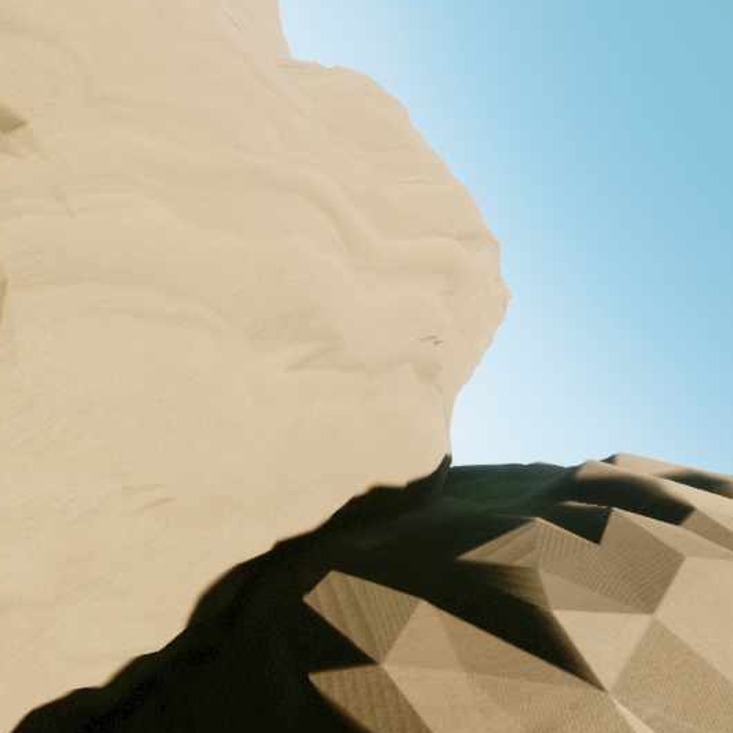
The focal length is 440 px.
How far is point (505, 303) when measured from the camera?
34.2ft

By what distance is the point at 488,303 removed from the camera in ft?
31.1

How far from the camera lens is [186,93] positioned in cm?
658

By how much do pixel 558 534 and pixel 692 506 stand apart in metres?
1.71

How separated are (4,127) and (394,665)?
8002mm

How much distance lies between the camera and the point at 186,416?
5223 mm

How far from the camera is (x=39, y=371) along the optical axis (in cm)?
467

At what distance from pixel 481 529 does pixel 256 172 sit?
598 cm

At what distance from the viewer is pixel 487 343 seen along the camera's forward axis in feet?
33.3

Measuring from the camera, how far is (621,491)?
233 inches

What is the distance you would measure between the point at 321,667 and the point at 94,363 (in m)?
3.79

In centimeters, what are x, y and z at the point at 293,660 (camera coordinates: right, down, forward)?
(-75, 308, 491)

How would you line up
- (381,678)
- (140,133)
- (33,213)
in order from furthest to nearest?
(140,133) > (33,213) > (381,678)

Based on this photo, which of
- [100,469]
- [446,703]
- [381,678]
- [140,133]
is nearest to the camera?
[446,703]

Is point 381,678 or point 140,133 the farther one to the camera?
point 140,133

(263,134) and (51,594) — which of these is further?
(263,134)

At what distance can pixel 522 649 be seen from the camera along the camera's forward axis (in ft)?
12.9

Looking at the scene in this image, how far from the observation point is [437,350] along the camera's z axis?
318 inches

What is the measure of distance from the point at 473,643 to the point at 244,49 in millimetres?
9244

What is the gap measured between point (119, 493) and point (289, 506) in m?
2.12

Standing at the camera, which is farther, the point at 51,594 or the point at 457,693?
the point at 51,594

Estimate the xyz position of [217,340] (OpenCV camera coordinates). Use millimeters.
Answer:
(-1866, -344, 5694)

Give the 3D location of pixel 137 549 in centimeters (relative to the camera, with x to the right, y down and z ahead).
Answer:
(-259, 207, 532)
